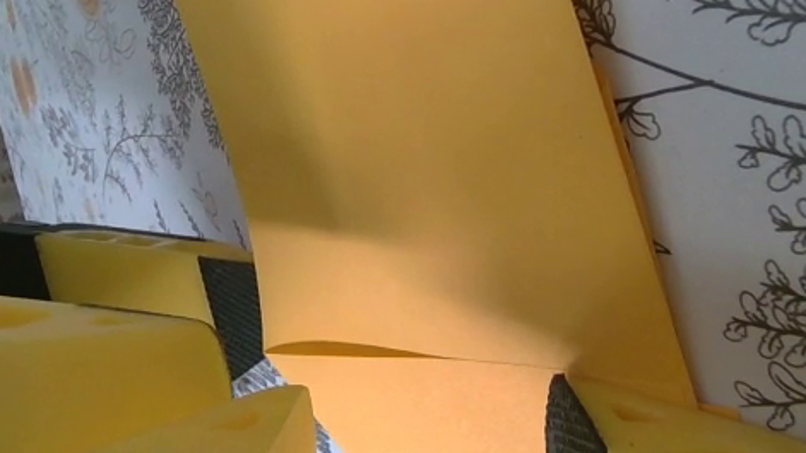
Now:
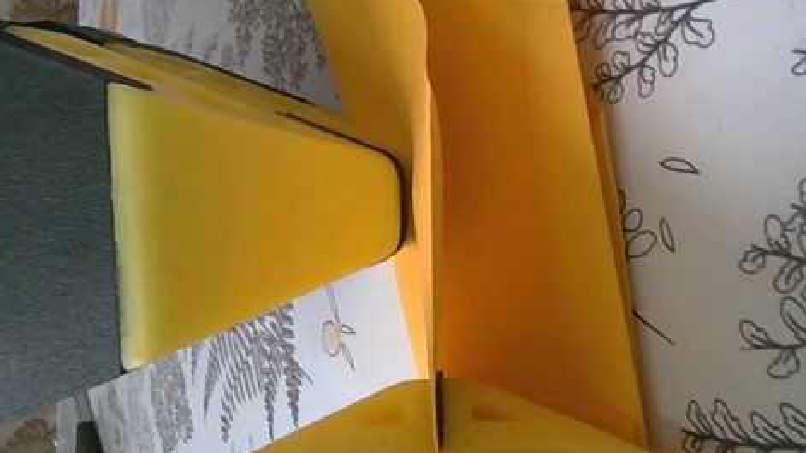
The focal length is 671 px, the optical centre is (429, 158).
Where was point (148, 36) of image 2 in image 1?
[73, 103]
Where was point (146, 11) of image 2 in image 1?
[64, 77]
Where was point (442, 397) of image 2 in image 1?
on the gripper
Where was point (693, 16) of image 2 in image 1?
[635, 110]
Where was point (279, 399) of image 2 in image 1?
hidden
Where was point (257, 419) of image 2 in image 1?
out of view
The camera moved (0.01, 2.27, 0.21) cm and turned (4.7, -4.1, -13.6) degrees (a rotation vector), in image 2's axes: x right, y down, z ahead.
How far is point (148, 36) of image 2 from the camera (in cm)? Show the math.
Same point in image 1: (73, 103)
Lens distortion: small
With the camera's turn undone = (73, 103) rotated by (-4.7, 4.1, 13.6) degrees = (150, 85)
Parallax in y = 85 − 36 = 49 px
Pixels from centre = 85 − 158 = -73 px
Depth = (focal length × move down − pixels from centre × move ahead) / parallax = (671 × 2.27 − (-73) × 0.21) / 49 = (1523.17 − (-15.33)) / 49 = 1538.5 / 49 = 31.4 cm
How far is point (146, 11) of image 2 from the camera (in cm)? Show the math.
Same point in image 1: (64, 77)
Lens distortion: small
With the camera's turn undone = (64, 77) rotated by (-4.7, 4.1, 13.6) degrees = (148, 60)
Parallax in y = 60 − 11 = 49 px
Pixels from centre = 60 − 158 = -98 px
Depth = (focal length × move down − pixels from centre × move ahead) / parallax = (671 × 2.27 − (-98) × 0.21) / 49 = (1523.17 − (-20.58)) / 49 = 1543.75 / 49 = 31.5 cm
